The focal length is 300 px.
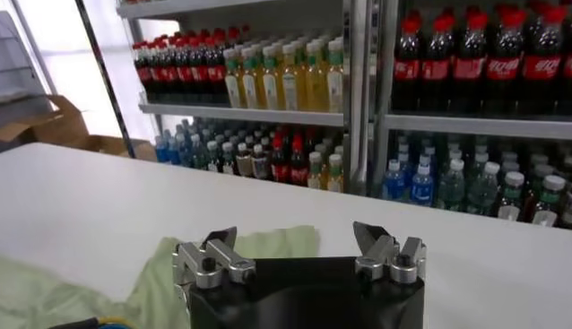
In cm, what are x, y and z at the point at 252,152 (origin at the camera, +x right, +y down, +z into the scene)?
(-12.2, -4.2, 108.7)

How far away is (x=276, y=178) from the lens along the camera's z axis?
3.494 ft

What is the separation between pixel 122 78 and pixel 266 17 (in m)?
1.51

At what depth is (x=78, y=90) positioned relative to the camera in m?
2.44

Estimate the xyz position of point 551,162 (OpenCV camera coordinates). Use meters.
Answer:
(0.737, -0.005, 0.809)

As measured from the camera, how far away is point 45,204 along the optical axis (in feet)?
1.44

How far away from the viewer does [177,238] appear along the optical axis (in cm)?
33.8

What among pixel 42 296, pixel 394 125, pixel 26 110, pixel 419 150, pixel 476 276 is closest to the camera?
pixel 476 276

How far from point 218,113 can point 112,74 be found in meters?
1.62

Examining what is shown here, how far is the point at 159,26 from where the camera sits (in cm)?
180.2

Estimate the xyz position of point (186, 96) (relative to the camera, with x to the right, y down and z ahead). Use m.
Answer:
(-0.377, -0.257, 1.127)

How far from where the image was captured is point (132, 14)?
106.9 centimetres

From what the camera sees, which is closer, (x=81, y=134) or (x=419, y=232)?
(x=419, y=232)

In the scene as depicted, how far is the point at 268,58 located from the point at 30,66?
2.70 m

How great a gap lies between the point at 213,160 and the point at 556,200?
106.0 cm

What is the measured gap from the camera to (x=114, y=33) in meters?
2.02

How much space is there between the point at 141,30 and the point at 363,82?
1722 mm

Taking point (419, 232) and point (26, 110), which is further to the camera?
point (26, 110)

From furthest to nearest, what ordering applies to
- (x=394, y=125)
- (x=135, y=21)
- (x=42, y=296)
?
(x=135, y=21)
(x=394, y=125)
(x=42, y=296)

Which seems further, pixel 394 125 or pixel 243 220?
pixel 394 125

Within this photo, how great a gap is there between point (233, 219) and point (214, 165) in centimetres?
85.6

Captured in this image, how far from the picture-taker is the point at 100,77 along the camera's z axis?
226.0cm

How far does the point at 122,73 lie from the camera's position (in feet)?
7.07
